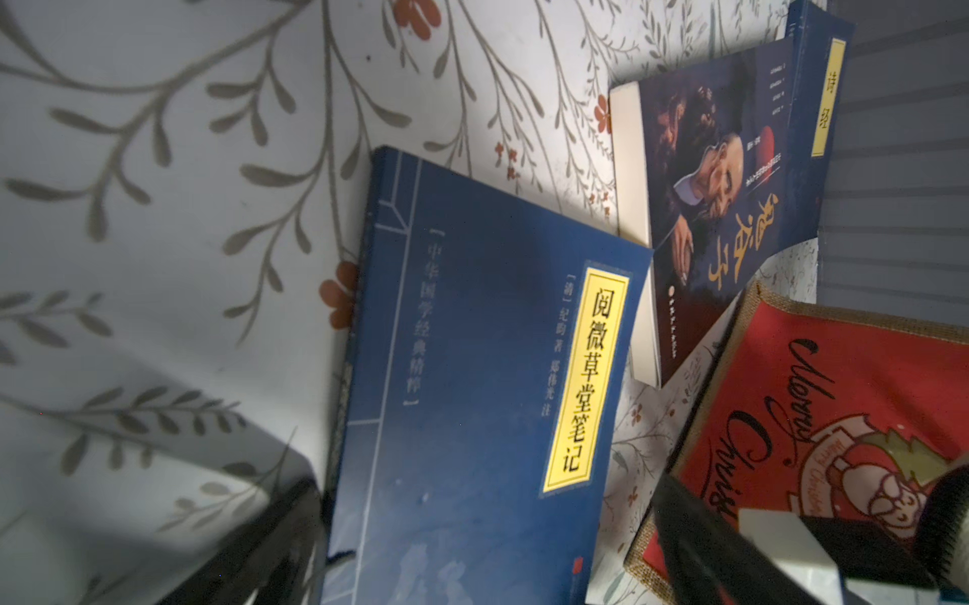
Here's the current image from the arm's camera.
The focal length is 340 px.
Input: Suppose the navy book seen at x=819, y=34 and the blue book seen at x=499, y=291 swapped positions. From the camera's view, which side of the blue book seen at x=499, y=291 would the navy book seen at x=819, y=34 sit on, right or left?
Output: Left
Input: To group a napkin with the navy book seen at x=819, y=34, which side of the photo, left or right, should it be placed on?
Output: Right
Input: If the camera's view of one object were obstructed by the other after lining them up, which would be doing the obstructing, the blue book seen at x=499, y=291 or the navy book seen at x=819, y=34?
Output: The blue book
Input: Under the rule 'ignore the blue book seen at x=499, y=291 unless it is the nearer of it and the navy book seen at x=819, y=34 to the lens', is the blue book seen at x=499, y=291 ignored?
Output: No
